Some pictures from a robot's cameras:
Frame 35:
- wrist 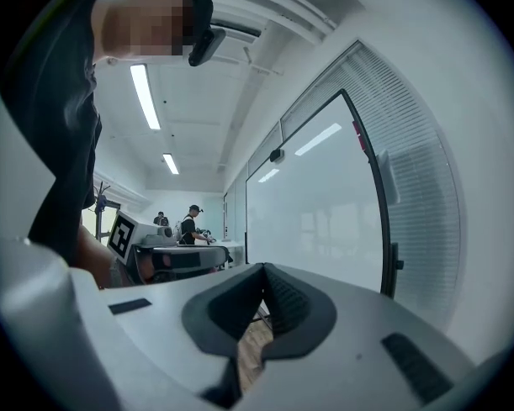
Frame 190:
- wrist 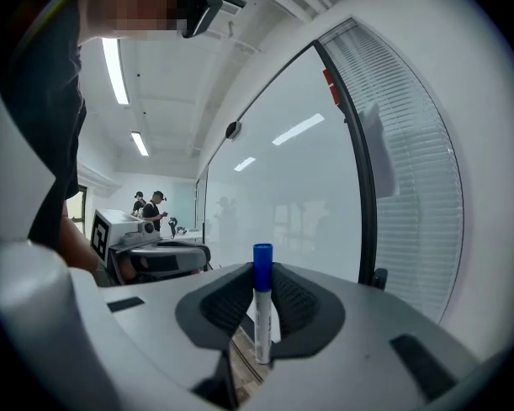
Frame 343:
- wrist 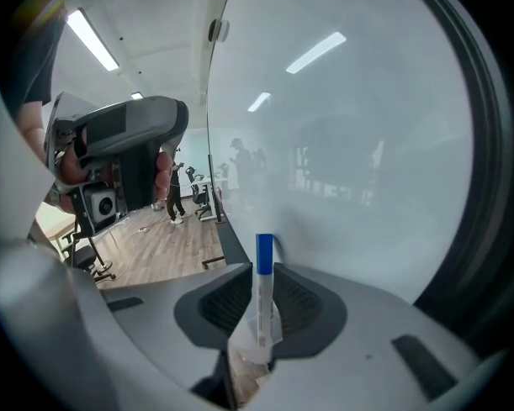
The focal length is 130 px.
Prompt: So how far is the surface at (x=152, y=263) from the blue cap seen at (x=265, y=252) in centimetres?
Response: That's roughly 201.8 centimetres.

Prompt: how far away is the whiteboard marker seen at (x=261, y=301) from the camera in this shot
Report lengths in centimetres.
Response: It's roughly 10.5 centimetres from the lens.

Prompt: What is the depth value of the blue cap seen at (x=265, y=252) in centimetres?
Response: 10.8 centimetres or so.

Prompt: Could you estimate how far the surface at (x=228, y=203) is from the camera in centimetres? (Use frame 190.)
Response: About 63.1 centimetres.

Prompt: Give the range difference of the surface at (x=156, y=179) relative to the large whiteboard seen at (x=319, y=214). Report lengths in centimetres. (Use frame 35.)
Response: It's 356.3 centimetres deeper.

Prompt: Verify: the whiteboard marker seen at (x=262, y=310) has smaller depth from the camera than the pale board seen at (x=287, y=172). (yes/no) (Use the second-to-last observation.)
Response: yes

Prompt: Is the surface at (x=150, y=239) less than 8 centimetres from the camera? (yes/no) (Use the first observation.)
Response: no

